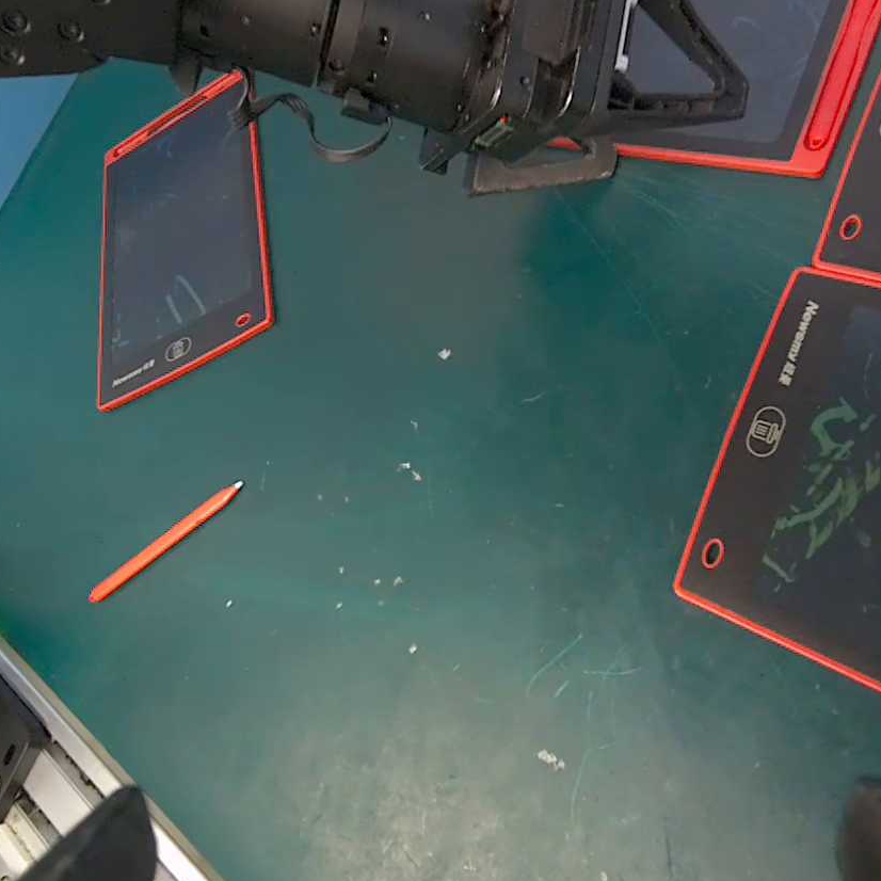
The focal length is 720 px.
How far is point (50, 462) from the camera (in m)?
0.494
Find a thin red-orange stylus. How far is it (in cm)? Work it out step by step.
Position in the image: (197, 517)
Opposite edges: (90, 600), (243, 483)
Size in the image = √((243 - 90)² + (600 - 483)²) = 193 px
Real size ≈ 12.0 cm
Depth = focal length · real size / size in the image = 720 · 12.0 / 193 = 44.8 cm
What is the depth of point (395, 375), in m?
0.397
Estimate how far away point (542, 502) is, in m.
0.337
